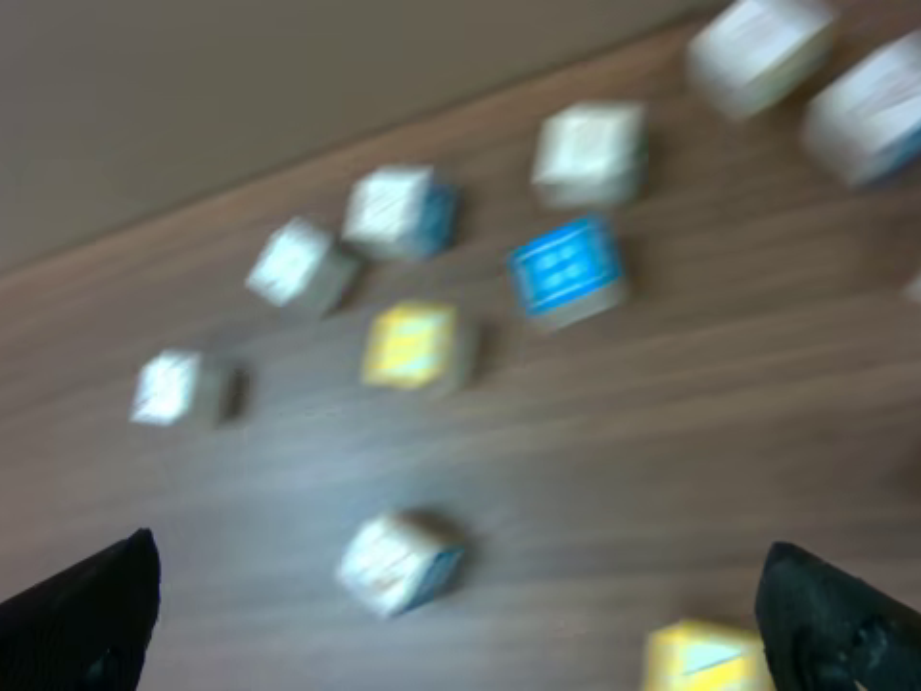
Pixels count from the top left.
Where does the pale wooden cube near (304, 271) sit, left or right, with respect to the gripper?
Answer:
Left
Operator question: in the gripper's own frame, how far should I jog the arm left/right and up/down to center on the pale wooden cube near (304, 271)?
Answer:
Left by 3.0 in, down by 0.9 in
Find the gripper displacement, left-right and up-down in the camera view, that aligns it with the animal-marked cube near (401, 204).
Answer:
Left by 1.1 in, up by 0.4 in
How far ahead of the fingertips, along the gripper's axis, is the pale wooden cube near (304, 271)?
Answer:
8.4 in
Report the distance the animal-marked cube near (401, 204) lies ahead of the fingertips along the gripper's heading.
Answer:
8.4 in
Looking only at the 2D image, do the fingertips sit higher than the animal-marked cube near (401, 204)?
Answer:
No
